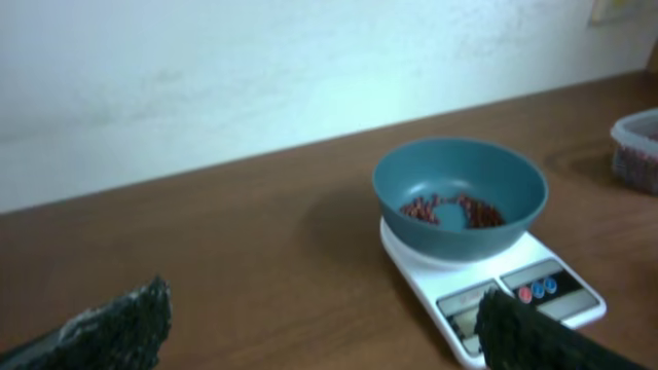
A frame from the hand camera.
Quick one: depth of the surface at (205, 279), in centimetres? about 38.7 cm
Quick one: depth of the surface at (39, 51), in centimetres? about 46.3 cm
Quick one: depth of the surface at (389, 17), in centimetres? about 58.8 cm
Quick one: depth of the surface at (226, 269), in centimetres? about 39.7 cm
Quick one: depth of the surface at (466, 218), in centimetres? about 38.2 cm
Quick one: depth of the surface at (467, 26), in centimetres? about 64.0 cm
